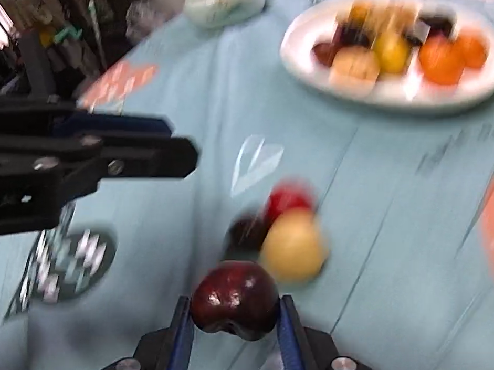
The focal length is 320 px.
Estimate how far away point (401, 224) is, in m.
0.19
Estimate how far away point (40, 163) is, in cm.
7.3
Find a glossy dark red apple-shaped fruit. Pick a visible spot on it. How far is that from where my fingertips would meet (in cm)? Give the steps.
Where the fingertips would meet: pixel (240, 313), depth: about 12.9 cm
Glossy dark red apple-shaped fruit: pixel (234, 301), depth: about 10.6 cm
Forward = object depth - fingertip depth = 10.6 - 12.9 = -2.3 cm
Right of the fingertips: about -0.2 cm
Down from the fingertips: about -1.1 cm
Total distance = sqrt(forward^2 + right^2 + down^2) = sqrt((-2.3)^2 + (-0.2)^2 + (-1.1)^2) = 2.6 cm
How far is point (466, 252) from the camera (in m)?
0.17
